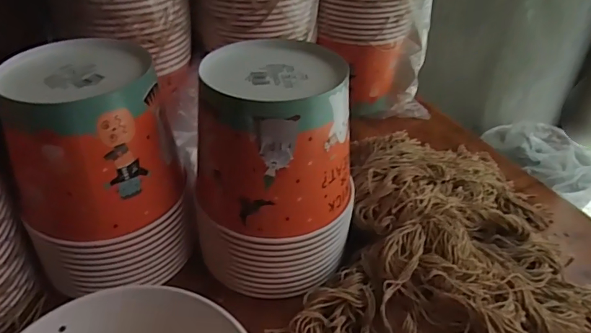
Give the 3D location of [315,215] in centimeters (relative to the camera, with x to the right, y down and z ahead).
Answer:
(1.8, 4.4, 41.7)

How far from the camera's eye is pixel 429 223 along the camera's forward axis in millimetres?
468

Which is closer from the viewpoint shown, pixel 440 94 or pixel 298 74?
pixel 298 74

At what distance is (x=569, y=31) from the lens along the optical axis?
1.264 m

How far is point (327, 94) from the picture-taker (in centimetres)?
36.6

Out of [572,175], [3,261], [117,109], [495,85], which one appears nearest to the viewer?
[117,109]

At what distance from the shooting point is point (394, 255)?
43.6cm

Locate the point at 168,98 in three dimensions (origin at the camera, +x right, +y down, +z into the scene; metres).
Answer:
(-0.164, -0.087, 0.580)

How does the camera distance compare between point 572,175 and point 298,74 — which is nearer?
point 298,74

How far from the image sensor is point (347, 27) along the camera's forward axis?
0.656m

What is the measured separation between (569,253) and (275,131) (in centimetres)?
38.0

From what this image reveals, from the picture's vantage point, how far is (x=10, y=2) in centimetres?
51.6

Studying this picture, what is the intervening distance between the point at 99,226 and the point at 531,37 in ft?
4.024

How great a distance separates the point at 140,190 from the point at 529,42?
1.192 m

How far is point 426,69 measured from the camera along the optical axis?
1.158 meters

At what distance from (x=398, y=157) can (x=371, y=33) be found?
20.6 cm

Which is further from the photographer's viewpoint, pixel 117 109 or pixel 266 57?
pixel 266 57

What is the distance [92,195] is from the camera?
0.377 meters

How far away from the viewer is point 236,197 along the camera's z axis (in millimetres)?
400

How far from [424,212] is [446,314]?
0.109m

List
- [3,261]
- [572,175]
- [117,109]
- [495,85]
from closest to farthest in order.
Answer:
[117,109]
[3,261]
[572,175]
[495,85]

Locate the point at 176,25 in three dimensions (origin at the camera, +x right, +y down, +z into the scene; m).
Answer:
(-0.143, -0.170, 0.542)

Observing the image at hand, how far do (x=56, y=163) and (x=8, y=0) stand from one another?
28.8cm
